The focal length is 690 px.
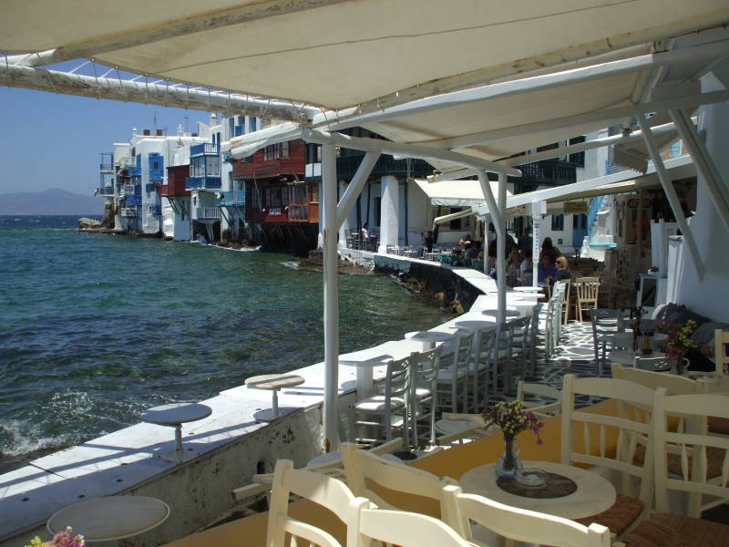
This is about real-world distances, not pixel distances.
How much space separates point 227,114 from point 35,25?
2230 mm

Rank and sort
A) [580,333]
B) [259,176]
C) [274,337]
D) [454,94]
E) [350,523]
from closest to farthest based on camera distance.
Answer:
[350,523] → [454,94] → [580,333] → [274,337] → [259,176]

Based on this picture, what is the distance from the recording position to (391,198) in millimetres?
34812

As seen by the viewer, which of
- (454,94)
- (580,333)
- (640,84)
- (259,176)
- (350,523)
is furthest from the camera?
(259,176)

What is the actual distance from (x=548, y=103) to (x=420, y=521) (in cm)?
610

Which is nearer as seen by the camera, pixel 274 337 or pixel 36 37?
pixel 36 37

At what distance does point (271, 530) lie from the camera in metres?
2.43

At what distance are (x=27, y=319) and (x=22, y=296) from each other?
327 inches

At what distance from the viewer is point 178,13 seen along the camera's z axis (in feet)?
11.1

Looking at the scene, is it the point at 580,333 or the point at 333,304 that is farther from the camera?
the point at 580,333

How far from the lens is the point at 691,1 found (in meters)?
3.95

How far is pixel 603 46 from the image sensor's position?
15.0ft

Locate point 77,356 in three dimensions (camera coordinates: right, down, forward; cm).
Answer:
(-672, 193, 1617)

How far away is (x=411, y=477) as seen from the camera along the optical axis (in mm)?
2195

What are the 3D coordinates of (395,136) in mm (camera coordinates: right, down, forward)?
(346, -1553, 7836)

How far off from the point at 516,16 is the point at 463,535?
2.88 metres

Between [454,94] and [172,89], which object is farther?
[454,94]

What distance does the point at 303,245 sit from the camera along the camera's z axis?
49875mm

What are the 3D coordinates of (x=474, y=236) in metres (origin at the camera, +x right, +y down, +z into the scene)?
(5.92, -1.99, 37.31)

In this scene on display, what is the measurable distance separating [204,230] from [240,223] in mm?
10068

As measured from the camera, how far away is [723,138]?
930 cm

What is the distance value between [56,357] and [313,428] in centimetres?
1165

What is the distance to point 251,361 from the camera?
14.9 metres
